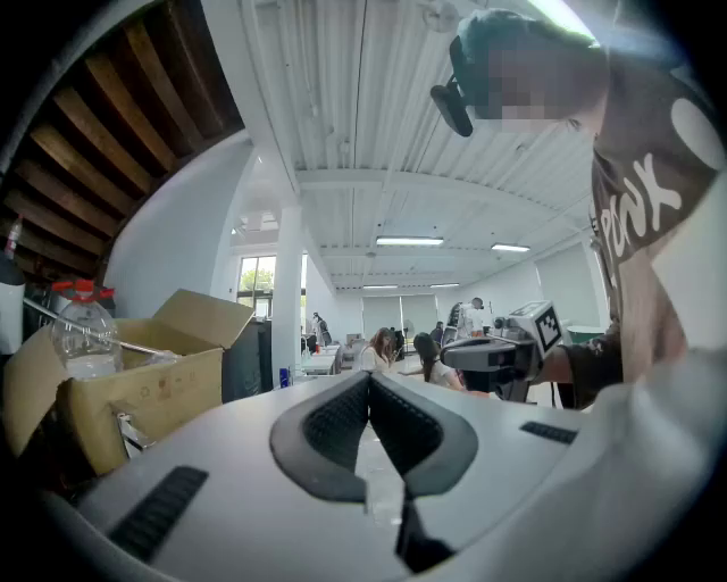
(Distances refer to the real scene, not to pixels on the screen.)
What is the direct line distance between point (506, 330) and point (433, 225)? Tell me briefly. The distance of point (506, 330) from point (433, 225) is about 315 centimetres.
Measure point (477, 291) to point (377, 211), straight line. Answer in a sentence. The segment joining point (477, 291) and point (377, 211) has a length of 422 centimetres.
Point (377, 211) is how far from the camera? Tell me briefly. From the lens, point (377, 211) is about 231 centimetres away.
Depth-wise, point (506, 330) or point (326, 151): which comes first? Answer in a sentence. Comparing how far point (506, 330) and point (326, 151) are from the camera, the nearer is point (506, 330).
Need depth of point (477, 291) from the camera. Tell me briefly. By my estimate, point (477, 291) is 470 centimetres from the camera.
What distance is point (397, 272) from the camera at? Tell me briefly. Point (397, 272) sits 470 centimetres from the camera.
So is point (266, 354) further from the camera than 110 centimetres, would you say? Yes.
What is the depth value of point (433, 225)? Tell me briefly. Measured from the camera, point (433, 225) is 292 centimetres away.
